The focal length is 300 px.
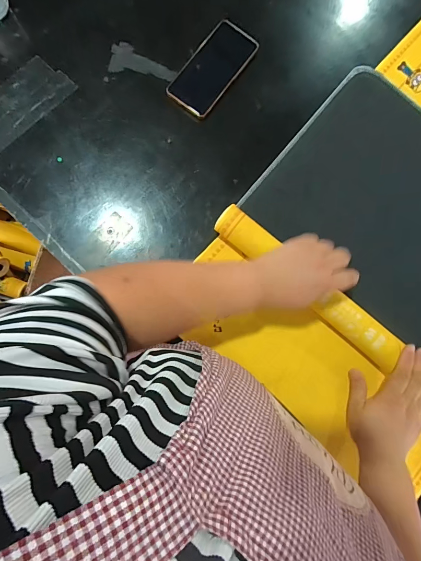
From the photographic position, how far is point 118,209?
48.3cm

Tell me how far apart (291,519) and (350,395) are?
33.3 centimetres

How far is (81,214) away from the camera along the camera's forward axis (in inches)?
18.67

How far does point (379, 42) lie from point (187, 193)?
45.3cm

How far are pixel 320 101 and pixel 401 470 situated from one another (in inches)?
22.45

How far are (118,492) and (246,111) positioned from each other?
53.6cm

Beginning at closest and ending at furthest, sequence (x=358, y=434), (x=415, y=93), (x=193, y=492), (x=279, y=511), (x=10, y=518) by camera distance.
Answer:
(x=10, y=518), (x=193, y=492), (x=279, y=511), (x=358, y=434), (x=415, y=93)

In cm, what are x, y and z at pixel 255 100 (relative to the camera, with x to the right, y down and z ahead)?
(7.6, -30.2, 50.7)

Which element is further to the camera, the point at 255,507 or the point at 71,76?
the point at 71,76

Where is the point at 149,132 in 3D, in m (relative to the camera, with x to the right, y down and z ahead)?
(-0.100, -0.244, 0.498)

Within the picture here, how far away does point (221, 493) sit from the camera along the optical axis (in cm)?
16.7

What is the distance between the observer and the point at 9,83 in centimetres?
48.3

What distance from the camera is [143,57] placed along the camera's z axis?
506mm

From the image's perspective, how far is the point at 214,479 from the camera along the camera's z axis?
0.169 m

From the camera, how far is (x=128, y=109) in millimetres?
498

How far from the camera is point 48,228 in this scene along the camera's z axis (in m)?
0.469

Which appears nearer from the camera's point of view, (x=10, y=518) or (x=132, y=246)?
(x=10, y=518)

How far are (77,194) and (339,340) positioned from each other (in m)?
0.476

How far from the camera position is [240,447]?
0.658 feet

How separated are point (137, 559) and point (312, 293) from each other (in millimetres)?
307

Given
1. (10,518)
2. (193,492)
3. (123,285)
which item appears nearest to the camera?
(10,518)

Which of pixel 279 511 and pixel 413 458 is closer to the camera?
pixel 279 511

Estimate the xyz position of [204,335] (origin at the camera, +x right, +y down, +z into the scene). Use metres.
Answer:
(-0.009, 0.084, 0.464)
